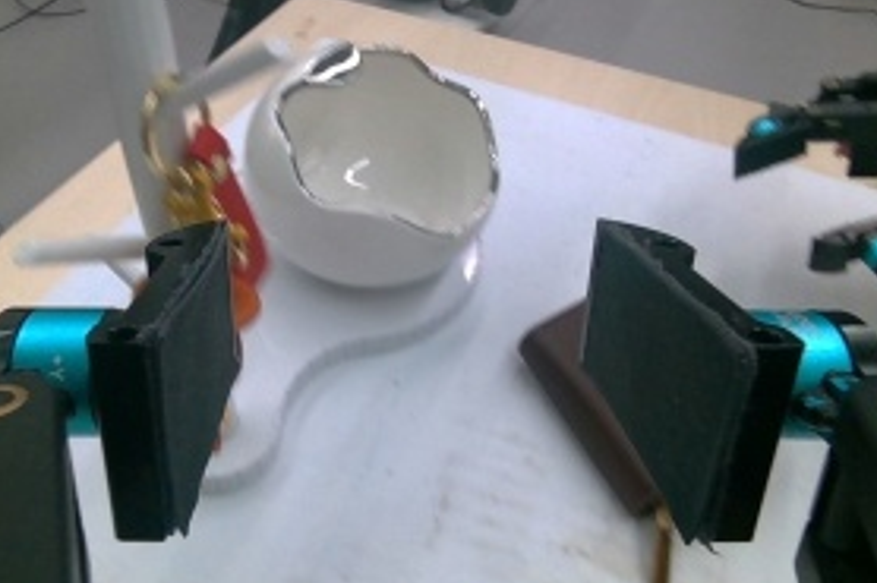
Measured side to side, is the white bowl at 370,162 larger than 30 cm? no
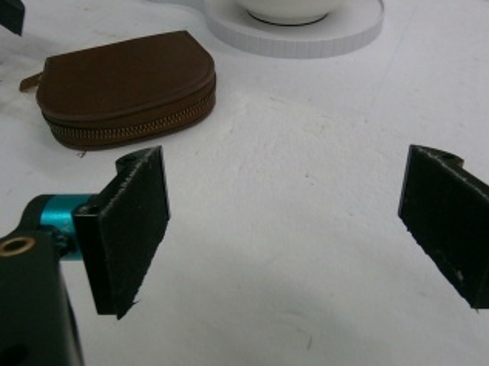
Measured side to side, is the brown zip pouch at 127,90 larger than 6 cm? yes
